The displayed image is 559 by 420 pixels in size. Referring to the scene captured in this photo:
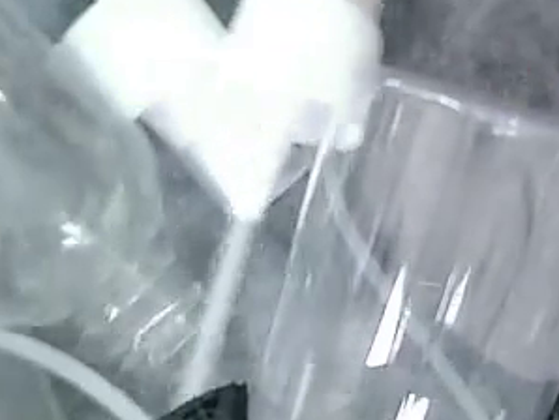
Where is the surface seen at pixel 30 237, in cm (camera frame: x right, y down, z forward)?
(-4.8, 0.6, 17.0)

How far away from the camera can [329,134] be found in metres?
0.146

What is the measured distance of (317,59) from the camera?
145 mm

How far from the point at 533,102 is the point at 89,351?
0.329 ft

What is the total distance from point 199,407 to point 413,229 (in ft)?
0.150

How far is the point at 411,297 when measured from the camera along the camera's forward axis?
0.141 metres

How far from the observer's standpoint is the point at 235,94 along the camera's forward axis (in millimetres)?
148

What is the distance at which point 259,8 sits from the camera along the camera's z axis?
0.145m

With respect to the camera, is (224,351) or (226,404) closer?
(226,404)

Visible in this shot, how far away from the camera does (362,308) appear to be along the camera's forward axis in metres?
0.144

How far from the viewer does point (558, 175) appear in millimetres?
138

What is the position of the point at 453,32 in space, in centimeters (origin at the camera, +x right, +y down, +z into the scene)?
(3.1, -3.2, 15.3)

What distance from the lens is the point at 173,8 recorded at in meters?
0.148

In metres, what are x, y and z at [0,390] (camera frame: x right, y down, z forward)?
(-0.057, 0.038, 0.180)

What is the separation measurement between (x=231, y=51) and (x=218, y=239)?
0.038 m

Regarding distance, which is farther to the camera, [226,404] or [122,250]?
[122,250]

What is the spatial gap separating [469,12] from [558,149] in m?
0.030

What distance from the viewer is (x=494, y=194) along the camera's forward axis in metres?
0.138

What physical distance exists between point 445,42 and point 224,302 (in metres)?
0.065

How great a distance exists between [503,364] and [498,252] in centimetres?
1.9
